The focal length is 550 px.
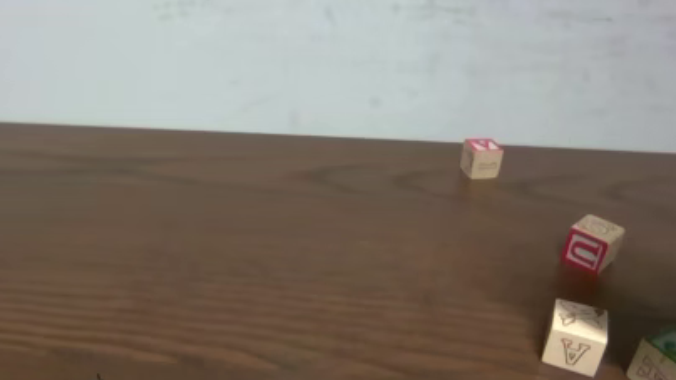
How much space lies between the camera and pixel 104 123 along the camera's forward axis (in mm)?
615

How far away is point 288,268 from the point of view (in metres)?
0.40

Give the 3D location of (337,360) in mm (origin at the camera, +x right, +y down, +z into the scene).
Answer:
(-1, 103, 322)

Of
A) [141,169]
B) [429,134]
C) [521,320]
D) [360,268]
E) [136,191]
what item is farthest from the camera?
[429,134]

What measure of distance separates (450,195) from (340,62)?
0.18m

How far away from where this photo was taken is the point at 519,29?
0.55 metres

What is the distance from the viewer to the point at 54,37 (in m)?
0.57

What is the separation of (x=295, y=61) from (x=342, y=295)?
11.45 inches

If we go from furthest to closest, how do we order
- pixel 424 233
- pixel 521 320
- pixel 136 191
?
1. pixel 136 191
2. pixel 424 233
3. pixel 521 320

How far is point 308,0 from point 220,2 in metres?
0.09

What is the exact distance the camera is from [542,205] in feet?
1.63

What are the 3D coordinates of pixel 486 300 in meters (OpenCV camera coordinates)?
(0.102, 0.077, 0.377)

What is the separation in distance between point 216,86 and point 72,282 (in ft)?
0.93

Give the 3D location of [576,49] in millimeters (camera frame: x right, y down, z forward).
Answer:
(237, -140, 559)

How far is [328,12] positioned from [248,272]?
0.943ft

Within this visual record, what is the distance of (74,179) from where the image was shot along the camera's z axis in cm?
50.6

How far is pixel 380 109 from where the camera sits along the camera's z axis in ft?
1.96

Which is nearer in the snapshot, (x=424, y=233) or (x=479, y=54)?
(x=424, y=233)

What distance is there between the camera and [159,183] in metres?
0.51

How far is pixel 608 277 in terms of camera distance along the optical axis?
0.41m

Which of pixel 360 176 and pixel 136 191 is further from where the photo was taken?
pixel 360 176

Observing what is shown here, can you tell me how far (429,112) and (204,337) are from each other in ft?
1.19
